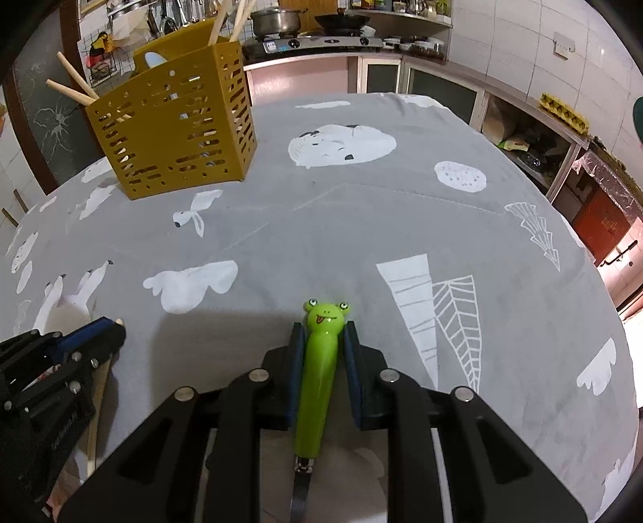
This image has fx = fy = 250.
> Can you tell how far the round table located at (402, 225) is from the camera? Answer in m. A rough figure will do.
Depth: 0.17 m.
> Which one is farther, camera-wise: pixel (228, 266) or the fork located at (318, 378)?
It's pixel (228, 266).
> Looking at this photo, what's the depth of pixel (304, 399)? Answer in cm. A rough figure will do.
10 cm from the camera.
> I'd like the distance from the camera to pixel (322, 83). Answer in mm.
1024 mm or so.
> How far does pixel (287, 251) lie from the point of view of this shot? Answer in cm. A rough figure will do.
Around 16 cm.
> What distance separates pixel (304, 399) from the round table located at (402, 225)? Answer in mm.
Somewhere around 130 mm.
